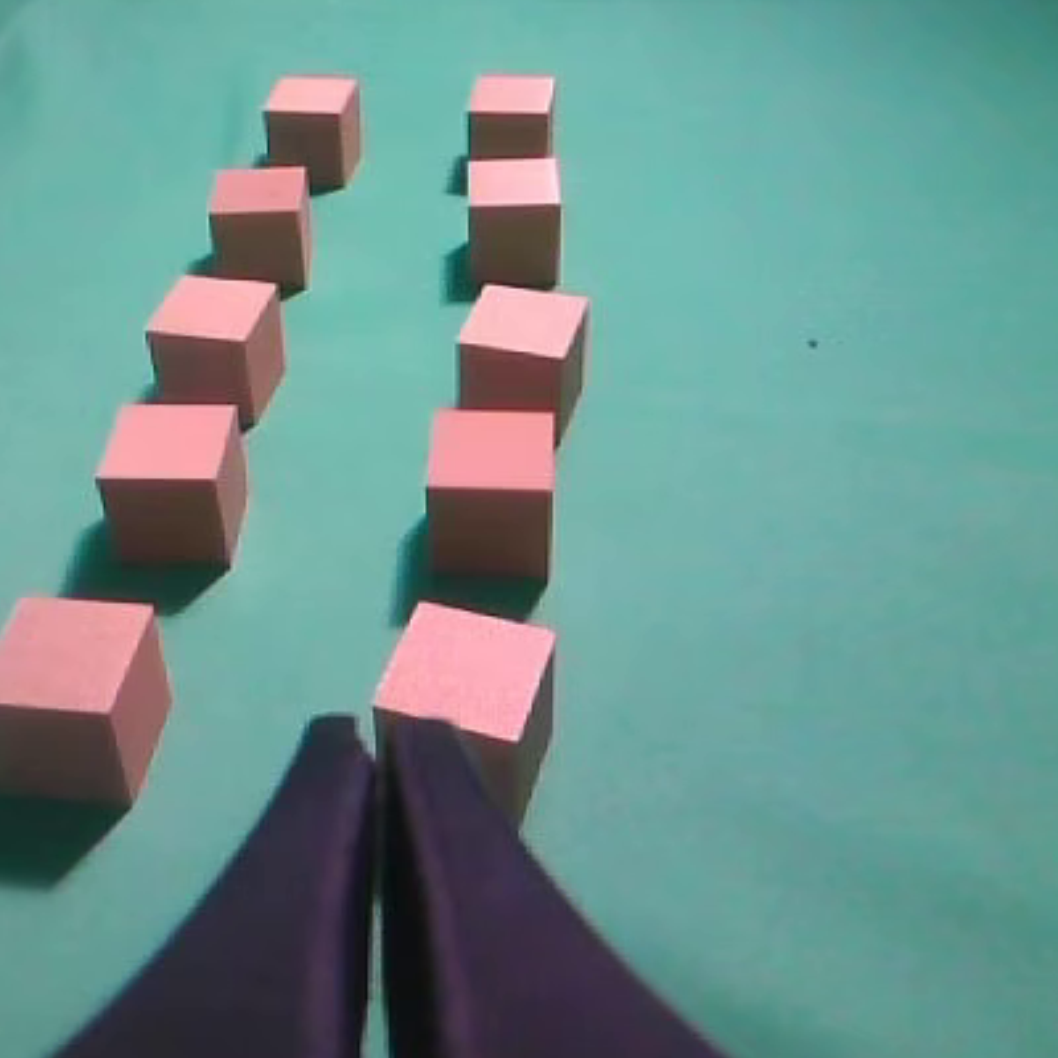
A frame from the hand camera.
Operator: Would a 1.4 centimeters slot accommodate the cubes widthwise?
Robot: No
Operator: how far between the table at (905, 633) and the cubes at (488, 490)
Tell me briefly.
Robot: They're about 9.9 centimeters apart.
